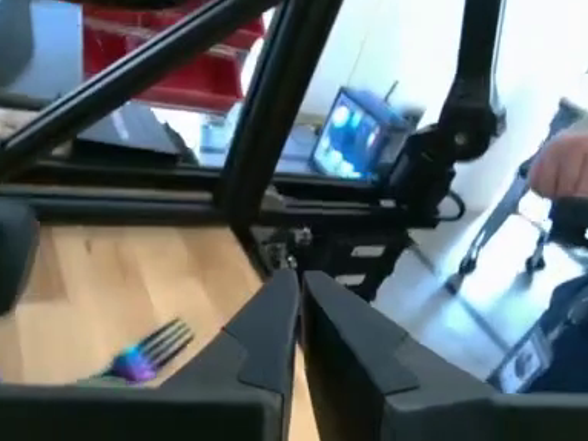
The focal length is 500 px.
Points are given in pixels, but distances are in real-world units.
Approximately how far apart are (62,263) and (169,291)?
79mm

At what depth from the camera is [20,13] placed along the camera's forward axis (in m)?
0.885

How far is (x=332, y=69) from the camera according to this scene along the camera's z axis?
2.490 m

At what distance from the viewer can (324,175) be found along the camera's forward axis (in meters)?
0.561

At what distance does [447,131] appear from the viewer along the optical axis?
50.6cm

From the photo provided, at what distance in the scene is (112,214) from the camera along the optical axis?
0.387 metres

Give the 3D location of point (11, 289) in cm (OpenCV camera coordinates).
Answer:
(-8.2, 2.0, 13.8)

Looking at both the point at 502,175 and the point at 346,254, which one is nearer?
the point at 346,254

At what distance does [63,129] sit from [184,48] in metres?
0.099

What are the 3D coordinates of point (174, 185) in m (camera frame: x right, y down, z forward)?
(-0.110, -0.032, 0.444)

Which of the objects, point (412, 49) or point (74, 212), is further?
point (412, 49)

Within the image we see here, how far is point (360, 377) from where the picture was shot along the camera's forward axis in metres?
0.066

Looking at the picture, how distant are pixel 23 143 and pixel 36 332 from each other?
4.95 inches

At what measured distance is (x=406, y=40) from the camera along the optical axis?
97.19 inches

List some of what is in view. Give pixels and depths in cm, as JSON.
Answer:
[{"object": "iridescent fork", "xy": [146, 354], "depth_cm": 30.7}]

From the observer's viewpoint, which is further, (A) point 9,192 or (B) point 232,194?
(B) point 232,194

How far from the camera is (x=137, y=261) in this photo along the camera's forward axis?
0.374m

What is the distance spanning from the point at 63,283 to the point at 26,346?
0.056 metres
